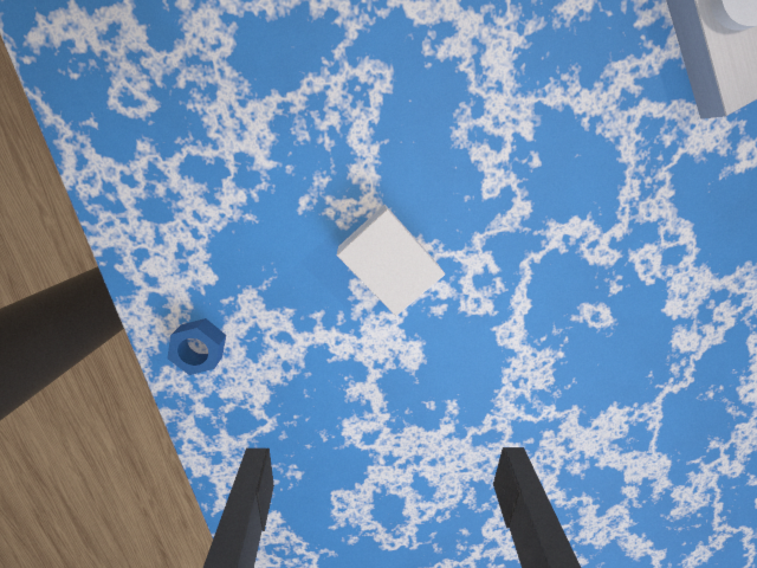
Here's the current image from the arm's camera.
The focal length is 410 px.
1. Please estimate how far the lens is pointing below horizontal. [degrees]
72°.
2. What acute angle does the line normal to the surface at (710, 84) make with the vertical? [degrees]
89°.
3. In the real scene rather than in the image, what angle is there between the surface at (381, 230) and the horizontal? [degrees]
0°.
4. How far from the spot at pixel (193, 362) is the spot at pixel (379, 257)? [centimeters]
15.1 centimetres.
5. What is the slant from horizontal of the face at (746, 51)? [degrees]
0°.
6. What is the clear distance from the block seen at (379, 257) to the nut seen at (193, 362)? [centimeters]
10.4 centimetres.
